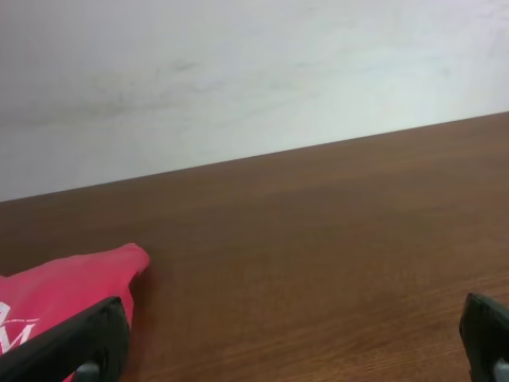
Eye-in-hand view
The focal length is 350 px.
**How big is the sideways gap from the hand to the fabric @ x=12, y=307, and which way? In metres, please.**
left by 0.241 m

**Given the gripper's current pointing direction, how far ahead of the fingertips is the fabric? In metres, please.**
about 0.145 m

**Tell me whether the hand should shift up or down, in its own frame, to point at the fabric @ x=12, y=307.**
down

